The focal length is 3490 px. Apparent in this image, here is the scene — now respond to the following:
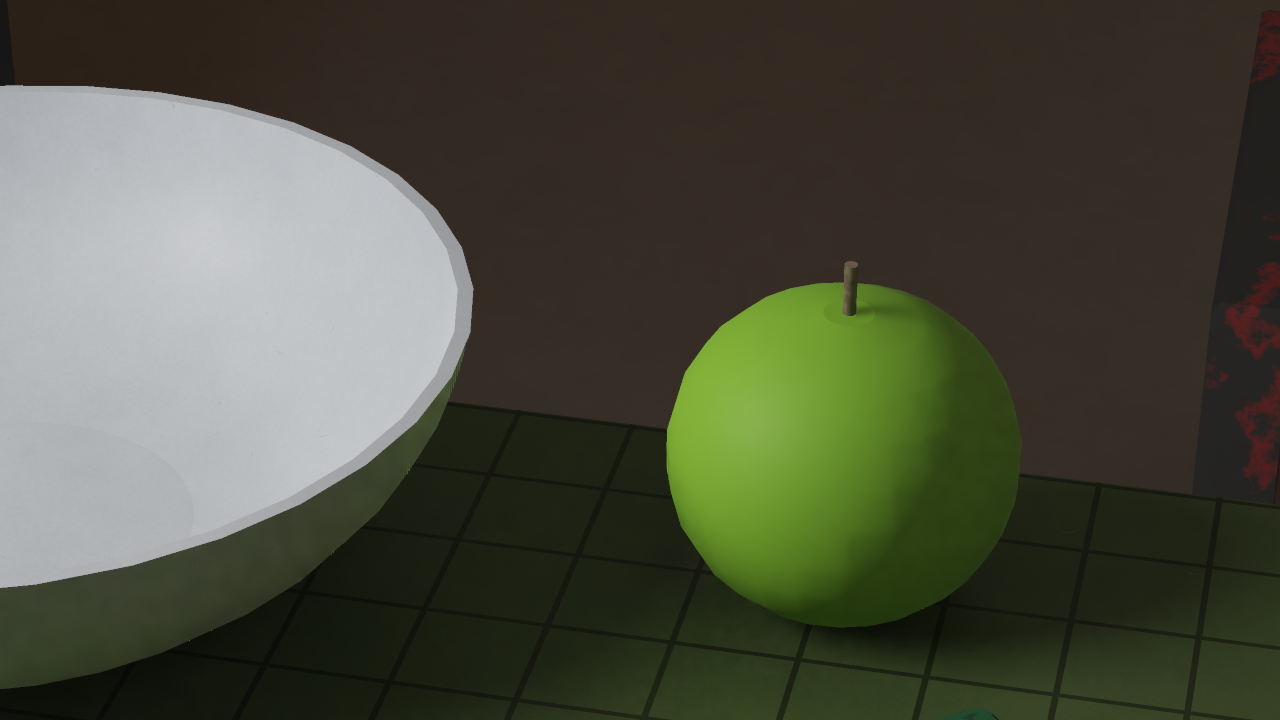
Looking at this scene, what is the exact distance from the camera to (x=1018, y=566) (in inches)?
26.71

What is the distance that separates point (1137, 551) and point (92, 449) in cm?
21.0

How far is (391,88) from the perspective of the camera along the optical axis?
263.1cm

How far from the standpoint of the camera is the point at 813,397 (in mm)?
626

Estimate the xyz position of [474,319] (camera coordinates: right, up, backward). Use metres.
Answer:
(-0.111, 0.027, -2.338)

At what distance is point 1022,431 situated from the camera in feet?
7.287

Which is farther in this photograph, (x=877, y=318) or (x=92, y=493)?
(x=92, y=493)

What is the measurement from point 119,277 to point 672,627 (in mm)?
153

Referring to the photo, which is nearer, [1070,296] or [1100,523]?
[1100,523]

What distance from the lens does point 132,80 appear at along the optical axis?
2640 mm

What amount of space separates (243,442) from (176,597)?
0.110 m

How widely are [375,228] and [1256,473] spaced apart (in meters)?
1.155

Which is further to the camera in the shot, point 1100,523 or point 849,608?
point 1100,523

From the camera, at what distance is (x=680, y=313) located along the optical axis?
234.6cm

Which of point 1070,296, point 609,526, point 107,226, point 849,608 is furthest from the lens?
point 1070,296

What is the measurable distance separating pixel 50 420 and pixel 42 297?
0.105ft

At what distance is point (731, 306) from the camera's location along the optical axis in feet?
7.724

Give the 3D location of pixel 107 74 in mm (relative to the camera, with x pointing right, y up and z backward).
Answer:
(-404, 217, -2648)

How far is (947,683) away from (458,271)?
0.400ft

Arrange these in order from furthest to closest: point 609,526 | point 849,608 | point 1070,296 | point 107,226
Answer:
point 1070,296 → point 107,226 → point 609,526 → point 849,608

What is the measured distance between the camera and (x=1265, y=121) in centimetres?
192.5

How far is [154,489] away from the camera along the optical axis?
69.3cm

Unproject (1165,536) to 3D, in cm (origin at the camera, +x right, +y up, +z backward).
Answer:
(10.4, -3.5, -68.8)
